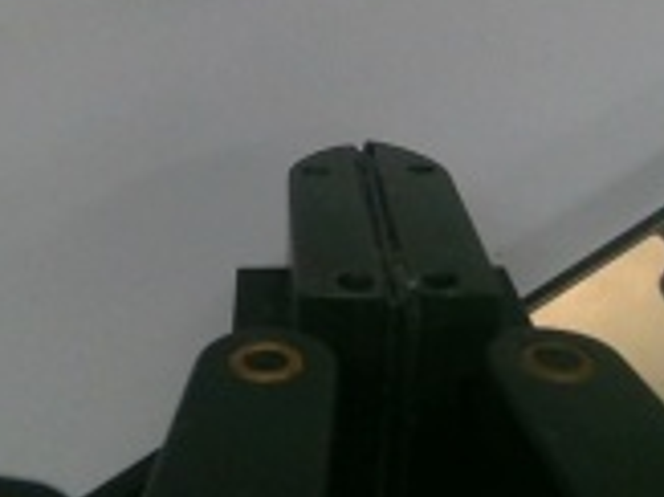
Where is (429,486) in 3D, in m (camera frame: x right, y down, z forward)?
(0.009, 0.021, 0.082)

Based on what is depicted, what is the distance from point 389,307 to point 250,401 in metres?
0.017

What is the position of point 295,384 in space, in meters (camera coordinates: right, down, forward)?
(-0.003, 0.011, 0.071)

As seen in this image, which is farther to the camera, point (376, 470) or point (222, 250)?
point (222, 250)

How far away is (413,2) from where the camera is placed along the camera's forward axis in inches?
5.29

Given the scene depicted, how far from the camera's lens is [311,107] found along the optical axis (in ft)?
0.424

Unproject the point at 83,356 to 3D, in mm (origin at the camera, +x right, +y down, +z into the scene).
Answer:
(-34, 14, 119)

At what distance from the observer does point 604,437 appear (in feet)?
0.210

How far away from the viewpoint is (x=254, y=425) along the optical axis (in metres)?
0.066

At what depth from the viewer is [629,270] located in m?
0.096

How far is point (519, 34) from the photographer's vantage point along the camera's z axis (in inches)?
5.20

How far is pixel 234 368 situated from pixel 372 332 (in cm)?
1.4

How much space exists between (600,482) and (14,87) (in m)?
0.106

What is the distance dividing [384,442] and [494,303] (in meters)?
0.016

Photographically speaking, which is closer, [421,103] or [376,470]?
[376,470]

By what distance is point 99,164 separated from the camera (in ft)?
0.418

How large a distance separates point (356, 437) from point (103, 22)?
8.4cm

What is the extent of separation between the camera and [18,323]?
120 millimetres

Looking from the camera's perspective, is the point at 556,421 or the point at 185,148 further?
the point at 185,148

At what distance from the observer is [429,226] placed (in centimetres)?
8.6

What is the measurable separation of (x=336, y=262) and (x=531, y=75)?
0.061m
